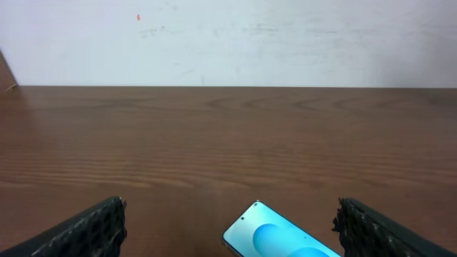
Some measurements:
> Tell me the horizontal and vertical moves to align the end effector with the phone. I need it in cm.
3.5 cm right, 14.3 cm down.
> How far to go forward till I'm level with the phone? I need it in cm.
10.5 cm.
